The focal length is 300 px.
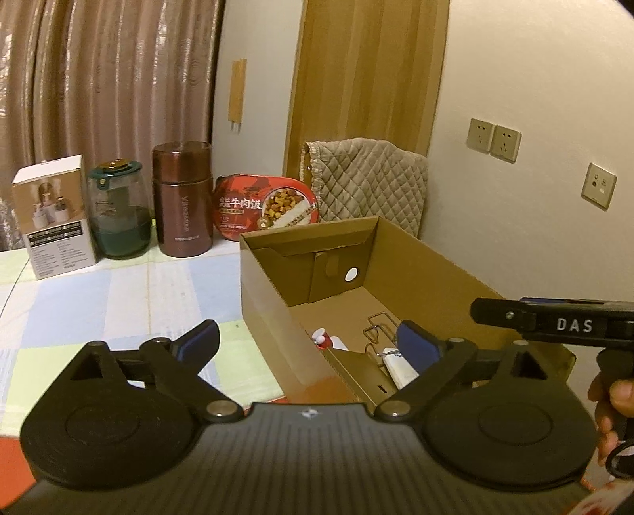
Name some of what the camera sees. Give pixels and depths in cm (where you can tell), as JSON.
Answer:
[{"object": "brown thermos", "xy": [182, 198], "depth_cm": 46.2}, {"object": "white remote", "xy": [400, 369], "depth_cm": 30.6}, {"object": "metal wire hook", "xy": [377, 329]}, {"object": "white carton", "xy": [56, 222], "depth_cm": 35.3}, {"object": "open cardboard box", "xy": [274, 285]}, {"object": "green glass jar", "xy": [119, 210]}]

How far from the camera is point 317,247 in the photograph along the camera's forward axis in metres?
0.39

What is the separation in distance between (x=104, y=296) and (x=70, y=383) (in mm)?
410

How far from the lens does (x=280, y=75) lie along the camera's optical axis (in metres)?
0.62

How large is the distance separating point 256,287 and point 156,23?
1320 millimetres

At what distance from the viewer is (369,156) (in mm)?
704

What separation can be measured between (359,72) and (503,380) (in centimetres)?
74.1

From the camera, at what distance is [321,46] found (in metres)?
0.55

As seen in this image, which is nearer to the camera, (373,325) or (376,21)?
(373,325)

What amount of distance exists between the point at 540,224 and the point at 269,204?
68.1 cm

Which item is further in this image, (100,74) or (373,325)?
(100,74)

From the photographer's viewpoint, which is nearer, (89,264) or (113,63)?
(89,264)

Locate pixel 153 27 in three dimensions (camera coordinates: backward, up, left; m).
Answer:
(-0.868, 0.976, 0.675)

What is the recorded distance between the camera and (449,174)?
32.69 inches

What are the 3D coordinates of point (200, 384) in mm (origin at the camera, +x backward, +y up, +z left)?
(-69, -35, 29)

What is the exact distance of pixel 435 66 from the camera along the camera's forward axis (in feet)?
2.36

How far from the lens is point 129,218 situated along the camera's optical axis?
0.45m

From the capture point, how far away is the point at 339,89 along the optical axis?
0.63 meters
